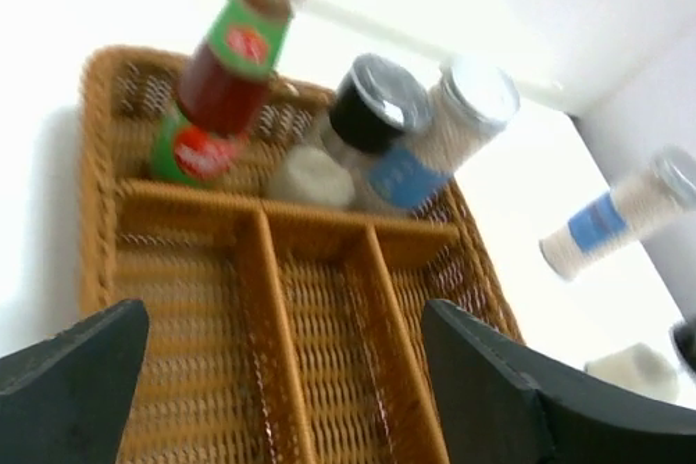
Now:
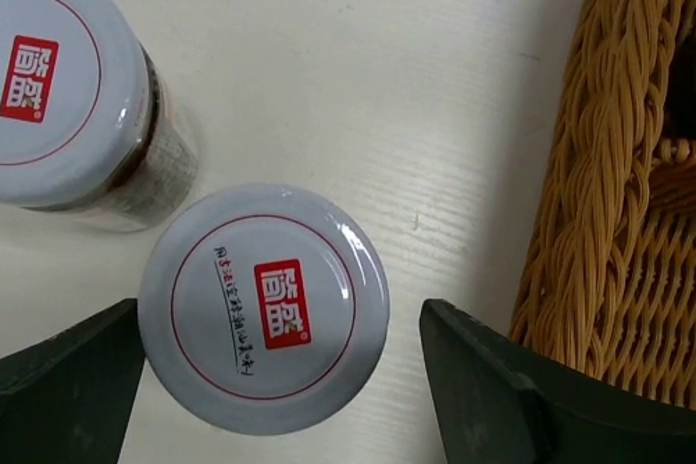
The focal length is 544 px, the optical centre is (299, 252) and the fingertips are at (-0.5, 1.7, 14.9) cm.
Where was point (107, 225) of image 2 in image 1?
out of view
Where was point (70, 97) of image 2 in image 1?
out of view
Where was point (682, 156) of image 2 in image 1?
[129, 190]
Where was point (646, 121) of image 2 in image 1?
[100, 173]
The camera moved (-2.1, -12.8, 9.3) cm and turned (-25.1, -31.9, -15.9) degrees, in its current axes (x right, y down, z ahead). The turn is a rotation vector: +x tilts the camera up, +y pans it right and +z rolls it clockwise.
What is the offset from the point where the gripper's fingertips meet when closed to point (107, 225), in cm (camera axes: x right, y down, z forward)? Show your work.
In image 1: out of view, so can't triangulate
Depth ≈ 19.8 cm
Right of the camera = (x − centre x) × depth ÷ focal length = (107 − 299) × 19.8 ÷ 544 = -7.0 cm
Down from the camera = (y − centre y) × depth ÷ focal length = (225 − 252) × 19.8 ÷ 544 = -1.0 cm
Offset = (right, down, depth) − fingertips = (-7.0, -1.0, 19.8) − (-0.5, 1.7, 14.9) = (-6.5, -2.7, 4.9) cm
Between the fingers? no
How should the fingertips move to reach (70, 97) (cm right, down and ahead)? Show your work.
In image 1: out of view, so can't triangulate
Depth ≈ 13.2 cm
Right of the camera = (x − centre x) × depth ÷ focal length = (70 − 299) × 13.2 ÷ 544 = -5.6 cm
Down from the camera = (y − centre y) × depth ÷ focal length = (97 − 252) × 13.2 ÷ 544 = -3.8 cm
Offset = (right, down, depth) − fingertips = (-5.6, -3.8, 13.2) − (-0.5, 1.7, 14.9) = (-5.1, -5.5, -1.7) cm
Between the fingers? no
